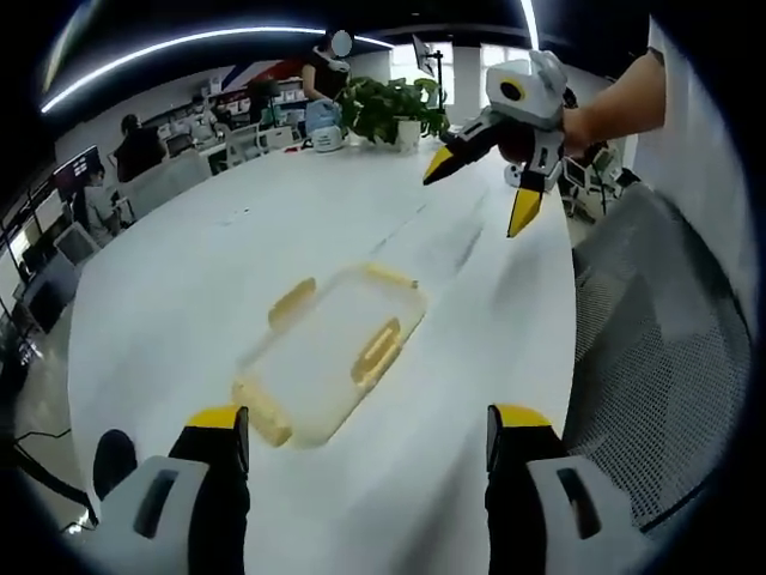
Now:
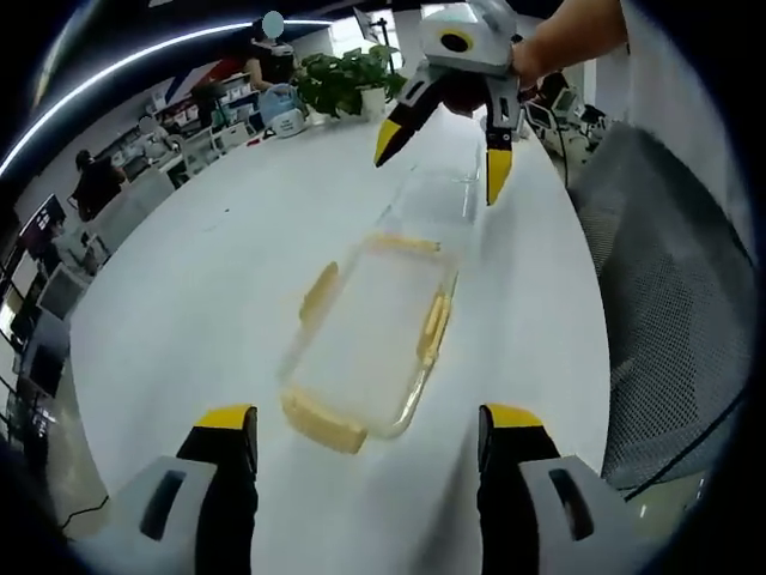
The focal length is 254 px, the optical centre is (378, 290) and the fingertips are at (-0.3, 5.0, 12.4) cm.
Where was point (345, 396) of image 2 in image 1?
[285, 396]
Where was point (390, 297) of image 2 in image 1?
[354, 321]
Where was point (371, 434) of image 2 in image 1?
[296, 434]
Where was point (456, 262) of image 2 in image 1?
[425, 302]
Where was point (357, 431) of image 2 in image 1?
[281, 427]
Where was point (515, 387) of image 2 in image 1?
[448, 418]
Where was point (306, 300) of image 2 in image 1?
[278, 305]
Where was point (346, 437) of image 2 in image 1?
[271, 429]
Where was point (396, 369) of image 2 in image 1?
[334, 386]
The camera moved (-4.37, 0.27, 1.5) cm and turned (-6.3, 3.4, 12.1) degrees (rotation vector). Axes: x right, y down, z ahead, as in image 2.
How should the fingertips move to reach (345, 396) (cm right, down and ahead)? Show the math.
Same point in image 1: (285, 396)
Lens distortion: too large to triangulate
Estimated depth ≈ 17.3 cm
Right of the camera ≈ -2.5 cm
Down from the camera ≈ 7.8 cm
Offset = (right, down, depth) - fingertips = (-2.5, 7.8, 17.3) - (-0.3, 5.0, 12.4) = (-2.2, 2.8, 4.9) cm
Would the fingertips close on that exact spot? no
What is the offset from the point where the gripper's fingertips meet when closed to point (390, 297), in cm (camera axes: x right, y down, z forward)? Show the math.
Same point in image 1: (354, 321)
Lens distortion: small
Without the rotation = (354, 321) rotated by (6.3, -3.4, -12.1) degrees = (343, 299)
Shift in x = 343 - 390 = -47 px
Pixels from centre = 343 - 378 = -35 px
Depth = (focal length * move right - pixels from centre * move ahead) / shift = (254 * (-4.37) - (-35) * 1.5) / (-47) = (-1109.98 - (-52.5)) / (-47) = -1057.48 / (-47) = 22.5 cm
Right of the camera = (x - centre x) * depth / focal length = (390 - 378) * 22.5 / 254 = 1.1 cm
Down from the camera = (y - centre y) * depth / focal length = (297 - 290) * 22.5 / 254 = 0.6 cm
Offset = (right, down, depth) - fingertips = (1.1, 0.6, 22.5) - (-0.3, 5.0, 12.4) = (1.4, -4.4, 10.1) cm
Would the fingertips close on that exact spot? no
